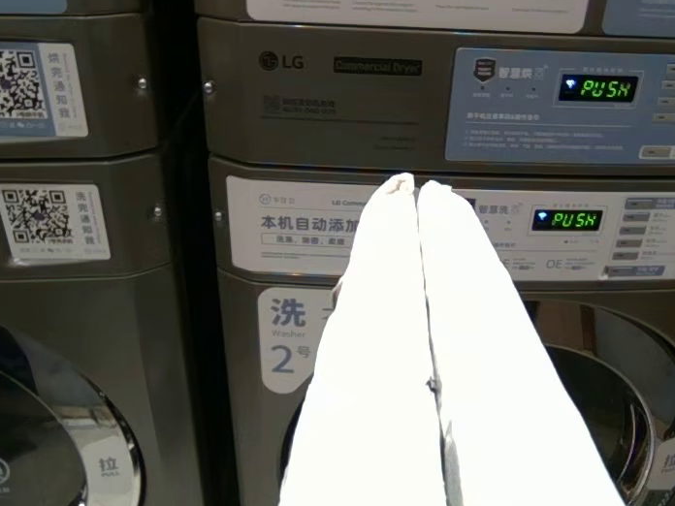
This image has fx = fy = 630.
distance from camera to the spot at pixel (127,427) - 80 cm
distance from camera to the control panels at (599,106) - 56 cm
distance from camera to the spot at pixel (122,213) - 64 cm
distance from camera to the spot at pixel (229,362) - 76 cm
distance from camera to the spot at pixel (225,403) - 89 cm
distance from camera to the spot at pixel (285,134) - 59 cm
